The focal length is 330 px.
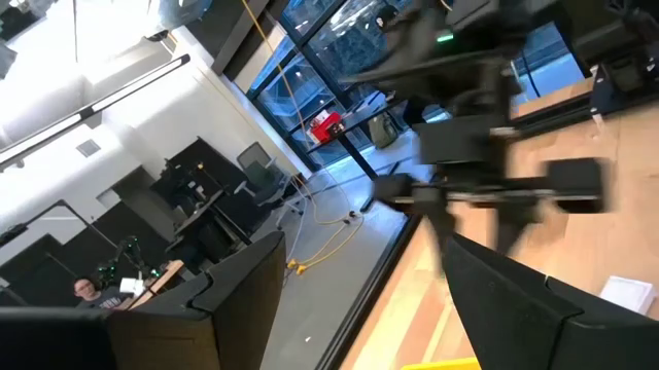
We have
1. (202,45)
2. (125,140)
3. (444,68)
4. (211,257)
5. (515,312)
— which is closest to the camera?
(515,312)

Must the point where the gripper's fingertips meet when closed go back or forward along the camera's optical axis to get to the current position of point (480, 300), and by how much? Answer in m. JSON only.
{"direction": "back", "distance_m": 0.026}

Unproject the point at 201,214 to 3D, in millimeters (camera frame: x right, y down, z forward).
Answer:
(-1345, 265, 3406)

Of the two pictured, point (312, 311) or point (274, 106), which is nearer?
point (312, 311)

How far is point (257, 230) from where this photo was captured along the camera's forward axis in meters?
4.781

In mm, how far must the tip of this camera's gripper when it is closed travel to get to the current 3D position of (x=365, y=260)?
2496

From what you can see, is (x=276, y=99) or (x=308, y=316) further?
(x=276, y=99)

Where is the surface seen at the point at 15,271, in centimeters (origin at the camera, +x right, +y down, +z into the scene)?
(-295.8, 78.0, 308.6)

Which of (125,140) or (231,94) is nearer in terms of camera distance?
(125,140)

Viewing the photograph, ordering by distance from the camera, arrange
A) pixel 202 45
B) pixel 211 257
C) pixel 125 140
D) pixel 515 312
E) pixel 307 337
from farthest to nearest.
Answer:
pixel 202 45 > pixel 125 140 > pixel 211 257 > pixel 307 337 > pixel 515 312

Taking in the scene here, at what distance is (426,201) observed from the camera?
29.7cm

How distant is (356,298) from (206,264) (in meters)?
2.116

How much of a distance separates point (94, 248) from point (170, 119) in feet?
6.102

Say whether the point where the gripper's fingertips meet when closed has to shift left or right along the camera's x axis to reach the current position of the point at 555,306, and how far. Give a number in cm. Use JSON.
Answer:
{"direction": "right", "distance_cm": 3.1}

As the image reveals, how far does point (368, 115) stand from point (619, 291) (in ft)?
7.584

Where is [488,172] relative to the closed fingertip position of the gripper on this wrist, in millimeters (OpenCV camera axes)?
(111, -32, 148)

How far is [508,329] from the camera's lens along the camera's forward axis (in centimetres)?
7.3

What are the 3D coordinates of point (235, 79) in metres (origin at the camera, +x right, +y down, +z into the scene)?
(-1.455, -1.629, 4.966)

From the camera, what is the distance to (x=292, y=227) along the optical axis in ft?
14.020

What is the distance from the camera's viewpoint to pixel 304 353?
6.980 ft

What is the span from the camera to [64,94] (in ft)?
11.781

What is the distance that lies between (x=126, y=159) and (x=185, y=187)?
1244 mm

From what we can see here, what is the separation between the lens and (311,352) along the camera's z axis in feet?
6.849

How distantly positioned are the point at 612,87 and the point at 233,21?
14.153 ft

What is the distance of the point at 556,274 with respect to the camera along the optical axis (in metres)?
0.415

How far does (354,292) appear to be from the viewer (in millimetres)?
2288
